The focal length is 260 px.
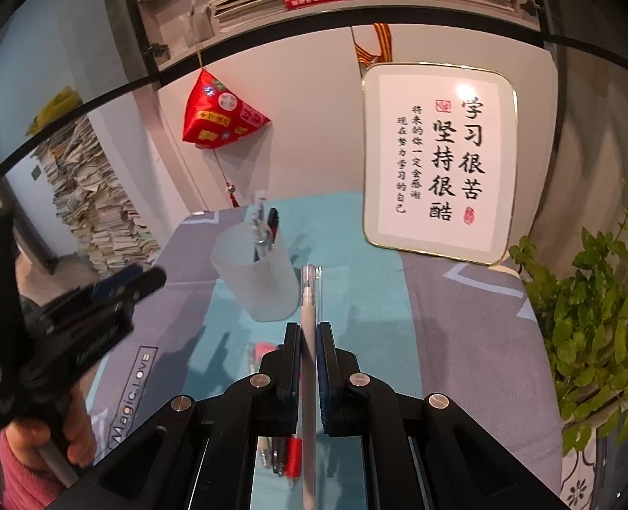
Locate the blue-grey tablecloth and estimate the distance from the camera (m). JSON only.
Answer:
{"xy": [363, 246], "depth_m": 0.340}

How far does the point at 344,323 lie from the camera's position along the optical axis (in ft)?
0.866

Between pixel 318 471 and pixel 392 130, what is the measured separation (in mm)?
359

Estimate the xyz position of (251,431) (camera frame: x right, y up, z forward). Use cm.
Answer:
(-1.8, -5.0, 6.0)

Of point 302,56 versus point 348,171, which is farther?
point 348,171

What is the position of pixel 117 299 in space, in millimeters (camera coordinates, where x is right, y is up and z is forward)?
(-131, -29, 134)

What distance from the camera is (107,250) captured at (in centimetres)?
109.0

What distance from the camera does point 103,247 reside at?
1.081 metres

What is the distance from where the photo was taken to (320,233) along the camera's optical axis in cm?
37.9

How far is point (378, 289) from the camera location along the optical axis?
0.286 m

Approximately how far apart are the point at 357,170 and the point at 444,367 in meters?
0.527

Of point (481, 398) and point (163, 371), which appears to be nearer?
point (481, 398)

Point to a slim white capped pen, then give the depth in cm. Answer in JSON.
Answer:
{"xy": [308, 354], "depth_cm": 11.1}

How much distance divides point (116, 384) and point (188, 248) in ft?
0.879

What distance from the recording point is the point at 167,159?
1.978 feet

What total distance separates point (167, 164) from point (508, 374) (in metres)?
0.824

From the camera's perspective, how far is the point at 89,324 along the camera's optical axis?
98 mm

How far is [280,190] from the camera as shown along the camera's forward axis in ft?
2.286

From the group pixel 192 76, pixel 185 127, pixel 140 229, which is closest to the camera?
pixel 185 127

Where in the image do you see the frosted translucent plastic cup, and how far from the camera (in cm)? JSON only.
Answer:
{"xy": [263, 279], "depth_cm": 23.6}
